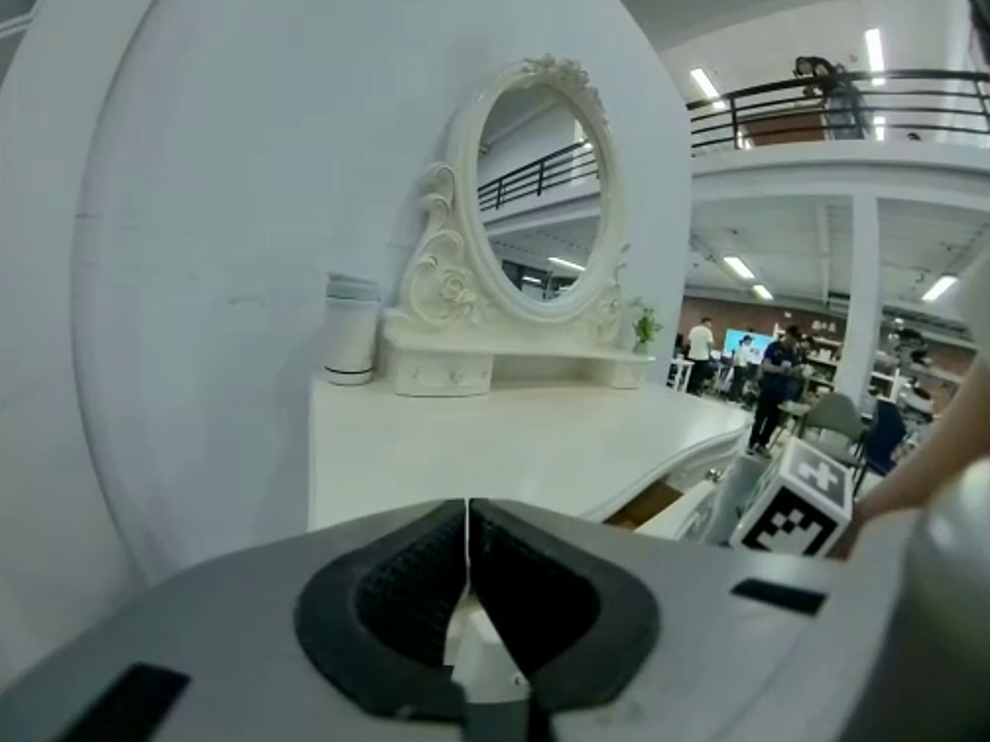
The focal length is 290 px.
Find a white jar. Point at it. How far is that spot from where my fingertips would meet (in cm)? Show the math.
Where the fingertips would meet: pixel (480, 483), depth ≈ 11.0 cm
White jar: pixel (351, 327), depth ≈ 46.1 cm
Forward = object depth − fingertip depth = 46.1 − 11.0 = 35.1 cm
Right of the fingertips ≈ -18.5 cm
Down from the fingertips ≈ -8.7 cm
Total distance = √(forward² + right² + down²) = √(35.1² + (-18.5)² + (-8.7)²) = 40.6 cm
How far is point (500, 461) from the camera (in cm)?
31.1
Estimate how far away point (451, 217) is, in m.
0.55
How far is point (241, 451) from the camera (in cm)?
49.4
